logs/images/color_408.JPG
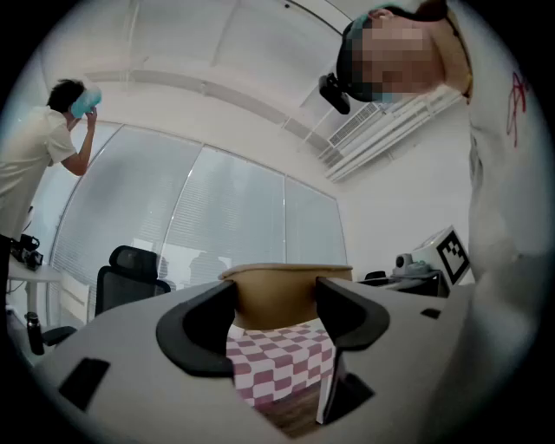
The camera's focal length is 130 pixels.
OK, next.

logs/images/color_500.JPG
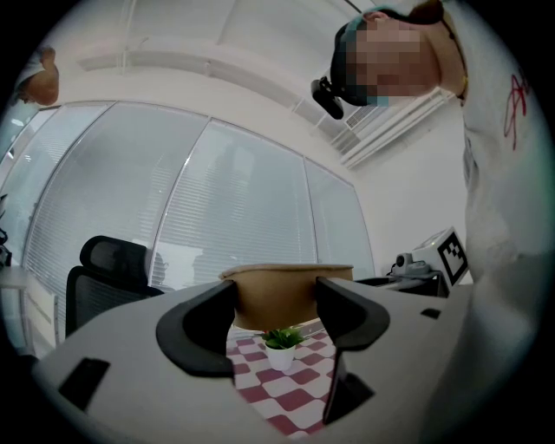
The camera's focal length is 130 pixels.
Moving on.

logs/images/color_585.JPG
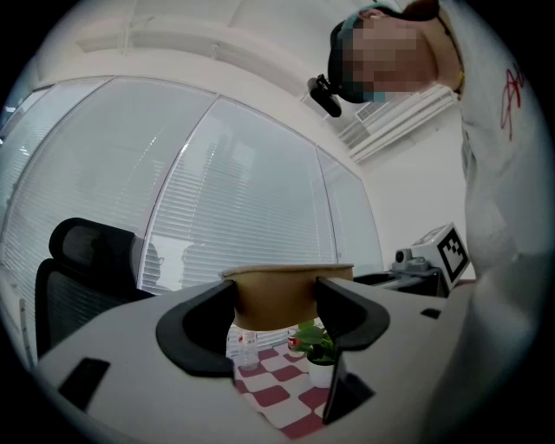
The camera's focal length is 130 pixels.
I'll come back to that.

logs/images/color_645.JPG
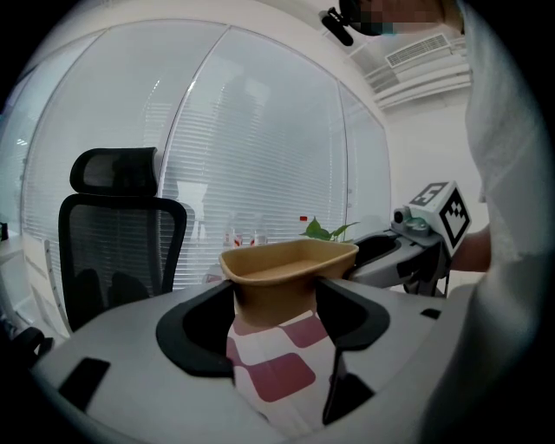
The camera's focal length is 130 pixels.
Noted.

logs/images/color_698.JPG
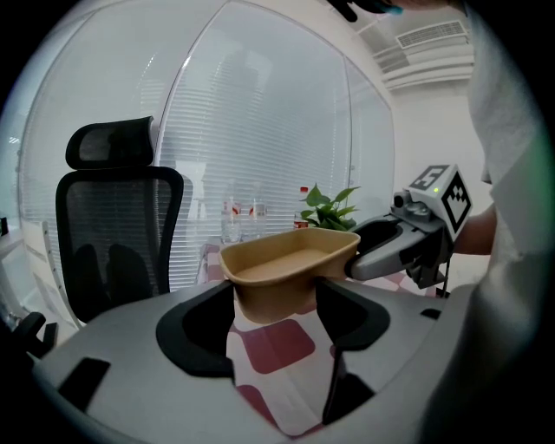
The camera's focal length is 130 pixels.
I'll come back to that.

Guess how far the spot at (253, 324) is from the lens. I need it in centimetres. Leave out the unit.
15.7
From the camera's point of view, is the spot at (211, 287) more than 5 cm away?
Yep
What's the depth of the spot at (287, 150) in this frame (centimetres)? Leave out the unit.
57.5
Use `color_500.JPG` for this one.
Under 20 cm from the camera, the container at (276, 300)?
Yep
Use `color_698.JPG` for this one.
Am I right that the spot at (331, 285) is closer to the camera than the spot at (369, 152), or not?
Yep
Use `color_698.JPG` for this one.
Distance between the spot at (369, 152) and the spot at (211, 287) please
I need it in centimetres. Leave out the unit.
130.5
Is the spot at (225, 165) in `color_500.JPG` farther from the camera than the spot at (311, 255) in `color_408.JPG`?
Nope
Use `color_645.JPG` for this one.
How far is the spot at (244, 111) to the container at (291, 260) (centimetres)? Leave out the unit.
68.2
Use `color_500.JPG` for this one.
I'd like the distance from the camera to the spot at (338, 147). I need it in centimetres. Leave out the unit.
199.9
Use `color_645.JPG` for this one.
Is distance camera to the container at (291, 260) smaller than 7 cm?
Nope
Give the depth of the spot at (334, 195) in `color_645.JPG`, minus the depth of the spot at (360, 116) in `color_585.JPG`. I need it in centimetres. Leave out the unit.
-44.5
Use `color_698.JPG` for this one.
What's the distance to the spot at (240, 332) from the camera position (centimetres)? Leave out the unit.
14.1
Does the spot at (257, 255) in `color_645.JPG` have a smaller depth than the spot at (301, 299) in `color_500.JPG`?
Nope
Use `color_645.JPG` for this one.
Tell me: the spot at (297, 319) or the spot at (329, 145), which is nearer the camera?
spot at (297, 319)
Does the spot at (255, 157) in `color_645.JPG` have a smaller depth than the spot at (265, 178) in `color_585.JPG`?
Yep
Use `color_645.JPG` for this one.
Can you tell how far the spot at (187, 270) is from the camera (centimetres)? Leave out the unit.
45.4
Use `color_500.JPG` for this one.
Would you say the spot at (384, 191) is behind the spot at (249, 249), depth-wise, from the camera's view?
Yep
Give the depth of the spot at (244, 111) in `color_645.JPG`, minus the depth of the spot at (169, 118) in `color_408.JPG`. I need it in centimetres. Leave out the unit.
-50.2
